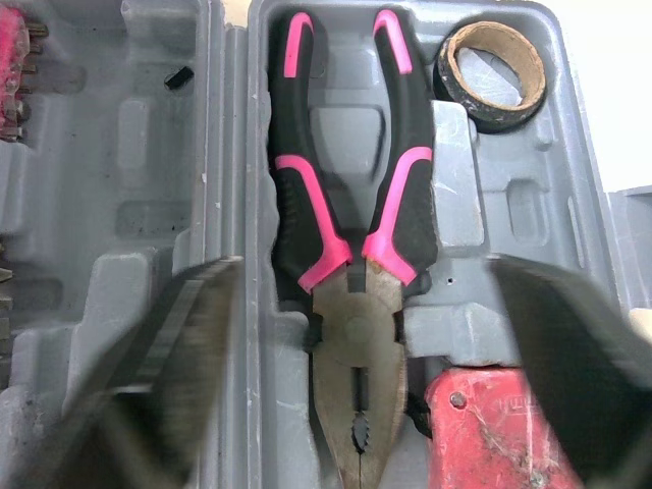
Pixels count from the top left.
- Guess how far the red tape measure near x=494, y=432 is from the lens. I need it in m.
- 0.107m
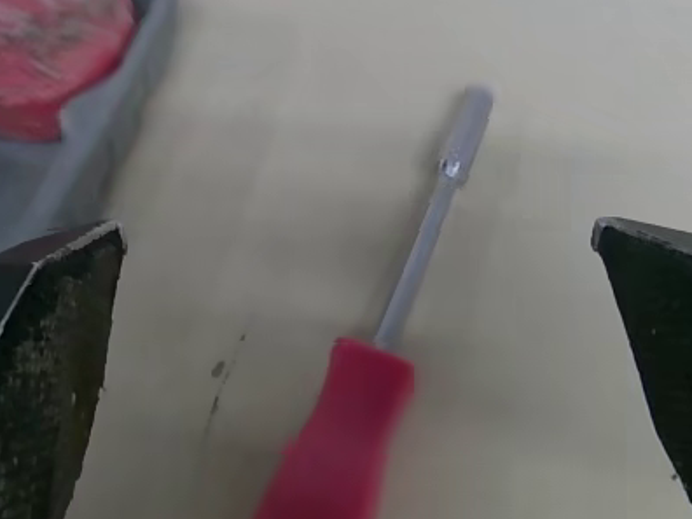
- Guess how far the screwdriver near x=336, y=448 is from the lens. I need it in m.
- 0.127m
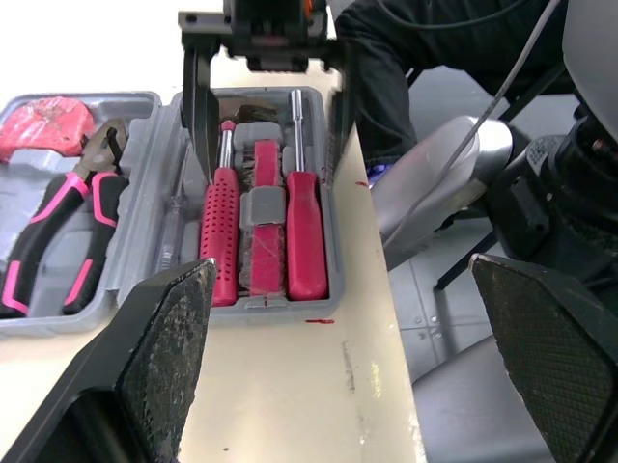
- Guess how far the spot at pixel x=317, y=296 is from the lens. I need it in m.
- 0.203m
